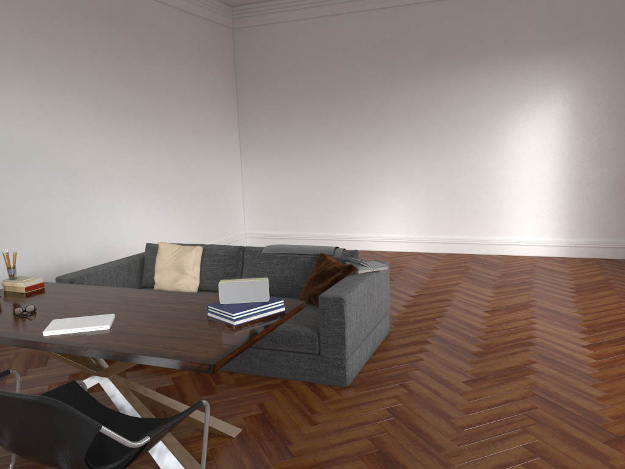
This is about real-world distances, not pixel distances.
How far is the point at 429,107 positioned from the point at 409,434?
5.93m

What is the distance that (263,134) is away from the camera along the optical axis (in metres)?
9.09

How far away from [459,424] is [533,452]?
1.45ft

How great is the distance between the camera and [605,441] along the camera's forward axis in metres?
2.96

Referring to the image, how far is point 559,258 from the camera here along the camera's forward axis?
24.9ft

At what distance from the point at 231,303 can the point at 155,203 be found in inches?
184

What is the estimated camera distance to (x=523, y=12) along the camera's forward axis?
733cm

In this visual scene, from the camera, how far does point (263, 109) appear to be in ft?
29.6

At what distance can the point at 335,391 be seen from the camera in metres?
3.70

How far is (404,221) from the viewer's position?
8449 millimetres

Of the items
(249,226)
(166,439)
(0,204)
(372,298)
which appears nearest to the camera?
(166,439)

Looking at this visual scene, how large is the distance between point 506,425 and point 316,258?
6.85 ft

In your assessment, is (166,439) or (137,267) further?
(137,267)

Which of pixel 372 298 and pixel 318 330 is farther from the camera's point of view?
pixel 372 298

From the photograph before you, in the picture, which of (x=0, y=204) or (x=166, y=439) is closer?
(x=166, y=439)

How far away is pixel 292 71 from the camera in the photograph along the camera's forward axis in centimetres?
871

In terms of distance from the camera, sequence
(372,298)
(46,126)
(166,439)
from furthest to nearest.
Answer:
(46,126), (372,298), (166,439)

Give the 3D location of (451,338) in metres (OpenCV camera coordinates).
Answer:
(1.19, 0.78, 4.63)

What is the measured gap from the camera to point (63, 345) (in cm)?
261

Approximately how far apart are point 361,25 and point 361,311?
565 centimetres

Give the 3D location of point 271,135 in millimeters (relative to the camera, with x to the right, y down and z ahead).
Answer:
(-678, -1854, 9037)

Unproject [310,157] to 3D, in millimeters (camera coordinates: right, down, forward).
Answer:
(-35, -1456, 8850)

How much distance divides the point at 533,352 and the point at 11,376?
4.07 metres
